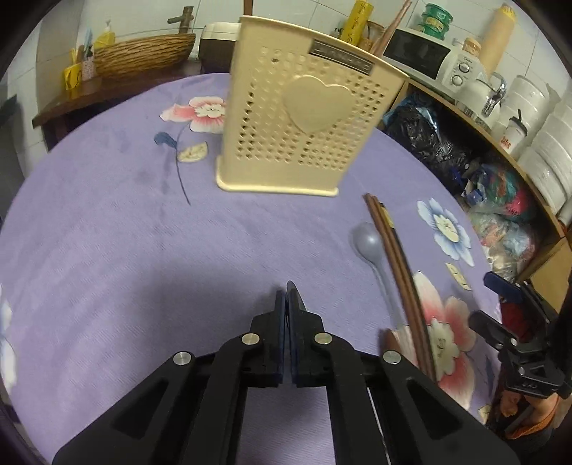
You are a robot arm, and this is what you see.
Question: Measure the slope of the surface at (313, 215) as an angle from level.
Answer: ~0 deg.

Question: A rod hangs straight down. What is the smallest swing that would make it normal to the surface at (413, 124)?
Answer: ~62 deg.

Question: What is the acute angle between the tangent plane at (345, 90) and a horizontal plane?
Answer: ~87 deg.

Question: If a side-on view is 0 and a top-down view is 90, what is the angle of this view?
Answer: ~48 deg.

